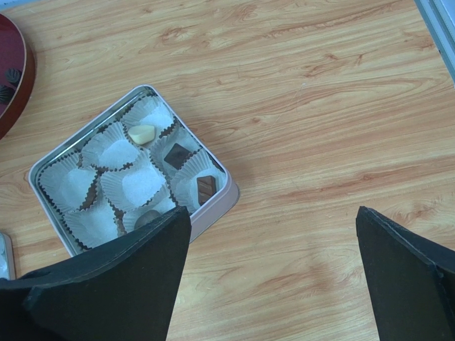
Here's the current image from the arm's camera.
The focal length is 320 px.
Operator: Which way, and how far, should the hand shift sideways to be centered on the tray at pixel (x=103, y=177)? Measure in millimeters.
Robot: Probably 204 millimetres to the left.
Operator: Project the fingertip-to-tray at pixel (x=103, y=177) vector onto the approach axis: how long is it? Measure in millimeters.
Robot: Roughly 163 millimetres ahead of the tips.
